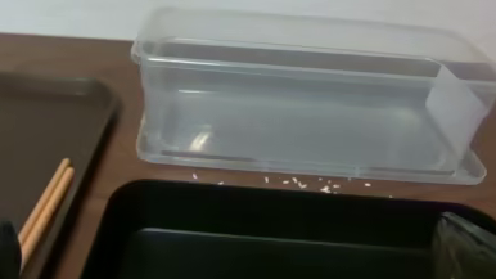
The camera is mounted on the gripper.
How far are you from the black tray at pixel (221, 259)? Measure from the fingertips.
Approximately 0.212 m.
